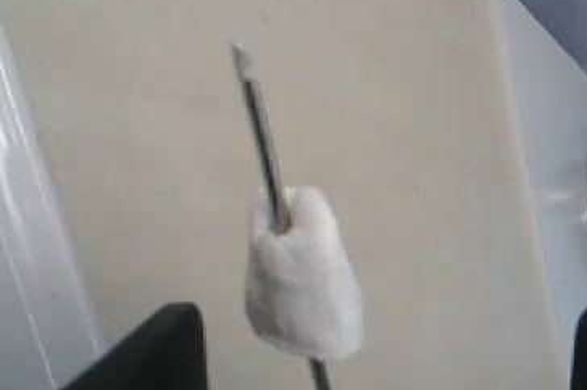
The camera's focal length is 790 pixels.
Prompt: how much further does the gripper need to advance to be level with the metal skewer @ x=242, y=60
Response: About 30.8 cm.

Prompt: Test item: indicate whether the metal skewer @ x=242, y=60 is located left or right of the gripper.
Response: Confirmed: left.

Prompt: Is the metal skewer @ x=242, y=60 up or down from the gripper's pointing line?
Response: You'd move down.

